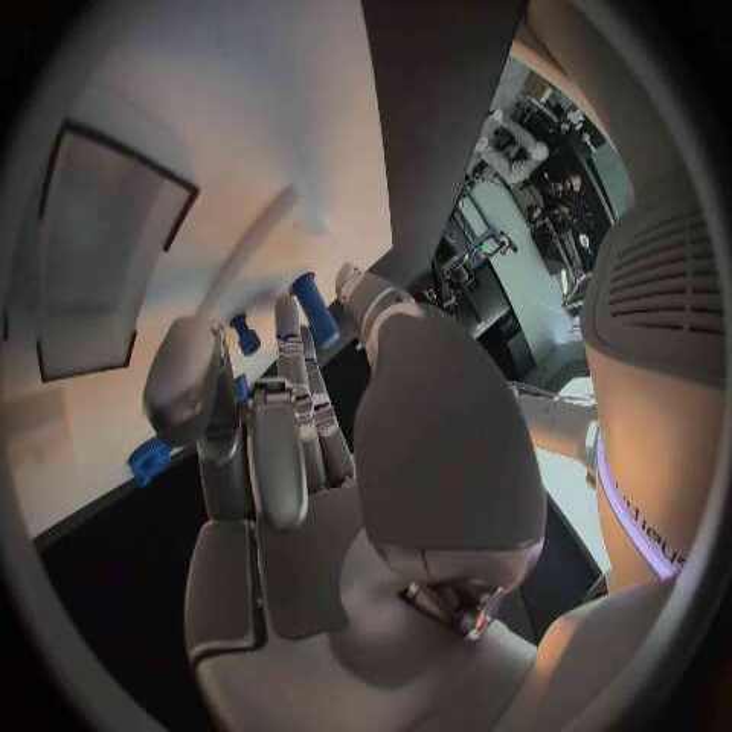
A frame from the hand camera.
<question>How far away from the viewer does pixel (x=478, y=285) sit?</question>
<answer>127.2 cm, roughly.</answer>
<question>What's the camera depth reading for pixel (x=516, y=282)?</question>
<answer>About 204.5 cm.</answer>
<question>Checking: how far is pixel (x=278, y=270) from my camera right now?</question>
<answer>11.7 cm.</answer>
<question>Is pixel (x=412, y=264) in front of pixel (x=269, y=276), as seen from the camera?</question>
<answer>no</answer>
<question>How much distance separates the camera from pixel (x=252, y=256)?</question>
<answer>Somewhere near 9.0 cm.</answer>
